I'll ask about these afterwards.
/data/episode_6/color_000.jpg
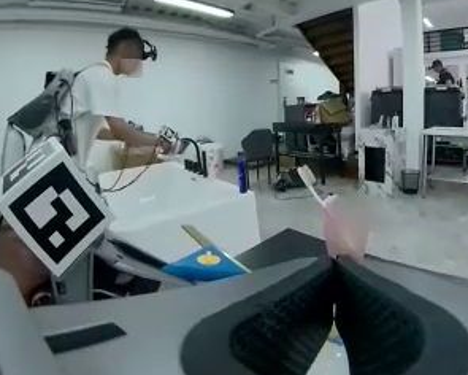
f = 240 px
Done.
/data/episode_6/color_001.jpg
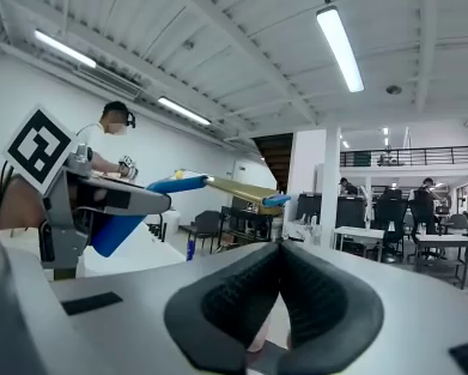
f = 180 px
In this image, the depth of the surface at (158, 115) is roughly 14.3ft.
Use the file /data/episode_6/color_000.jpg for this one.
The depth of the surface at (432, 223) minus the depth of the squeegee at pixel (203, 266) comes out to 4.8ft.
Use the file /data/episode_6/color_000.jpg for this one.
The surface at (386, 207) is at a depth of 7.6ft.
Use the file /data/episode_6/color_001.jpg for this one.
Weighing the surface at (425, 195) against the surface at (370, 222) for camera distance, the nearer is the surface at (425, 195).
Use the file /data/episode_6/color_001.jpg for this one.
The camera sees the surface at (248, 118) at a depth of 13.8ft.
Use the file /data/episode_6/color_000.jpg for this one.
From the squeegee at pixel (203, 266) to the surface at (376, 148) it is 9.3ft.
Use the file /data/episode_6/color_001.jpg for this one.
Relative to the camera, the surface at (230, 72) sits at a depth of 8.5ft.
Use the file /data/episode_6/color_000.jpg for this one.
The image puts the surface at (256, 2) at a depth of 10.5ft.
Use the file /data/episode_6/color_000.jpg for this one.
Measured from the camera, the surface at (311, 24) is 12.4ft away.
